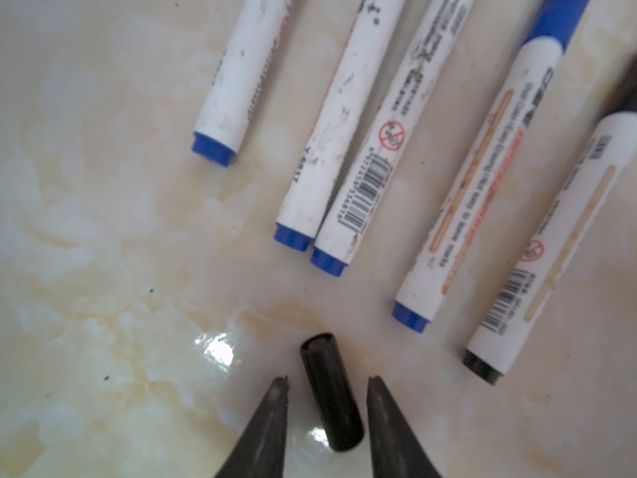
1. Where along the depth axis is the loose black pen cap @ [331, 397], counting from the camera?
Roughly 9.1 centimetres.
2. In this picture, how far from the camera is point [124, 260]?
Approximately 9.6 centimetres.
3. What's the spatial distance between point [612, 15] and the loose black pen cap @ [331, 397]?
About 17.4 centimetres apart.
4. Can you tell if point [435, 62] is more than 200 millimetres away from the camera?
no
